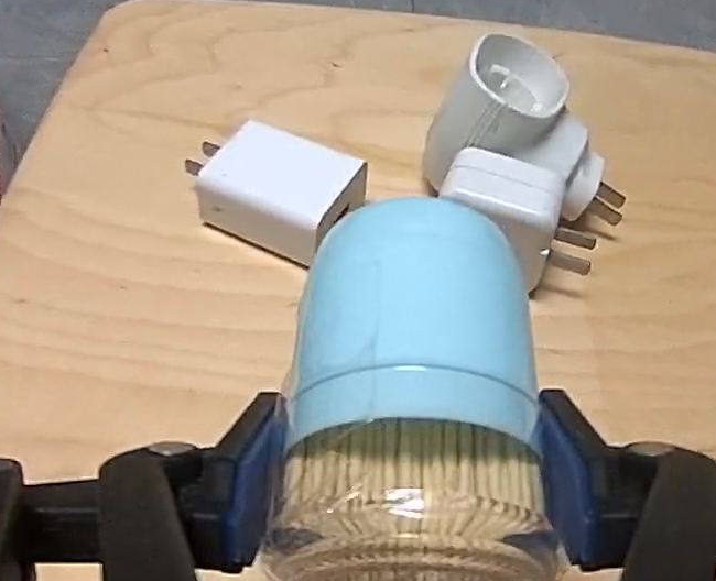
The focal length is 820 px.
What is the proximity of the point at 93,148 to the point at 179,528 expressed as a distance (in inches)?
10.61

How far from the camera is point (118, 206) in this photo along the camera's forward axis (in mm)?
306

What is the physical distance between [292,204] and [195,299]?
1.85 inches

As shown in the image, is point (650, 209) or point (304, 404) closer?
point (304, 404)

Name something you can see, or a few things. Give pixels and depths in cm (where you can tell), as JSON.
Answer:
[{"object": "round white adapter", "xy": [510, 107]}, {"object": "toothpick jar", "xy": [411, 354], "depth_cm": 12.7}, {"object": "wooden table", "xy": [152, 310], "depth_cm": 27.6}, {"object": "white cube charger", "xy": [279, 189], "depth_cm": 28.0}]

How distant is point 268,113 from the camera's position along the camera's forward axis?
34.6 cm

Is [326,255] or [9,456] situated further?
[9,456]

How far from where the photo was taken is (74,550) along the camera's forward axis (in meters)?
0.099

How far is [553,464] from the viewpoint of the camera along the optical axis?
123 millimetres

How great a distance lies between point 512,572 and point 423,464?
0.023m

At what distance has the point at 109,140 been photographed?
1.080 feet

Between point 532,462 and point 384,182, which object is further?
point 384,182

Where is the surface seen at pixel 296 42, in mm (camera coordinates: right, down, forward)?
(-30, -119, 382)

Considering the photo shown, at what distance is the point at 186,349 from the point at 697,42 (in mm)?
1096

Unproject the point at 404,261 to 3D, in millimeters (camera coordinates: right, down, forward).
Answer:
(8, -5, 141)

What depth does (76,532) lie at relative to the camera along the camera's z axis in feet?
0.323

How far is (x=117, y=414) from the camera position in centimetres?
24.8

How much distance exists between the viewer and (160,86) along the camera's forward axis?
1.164 feet
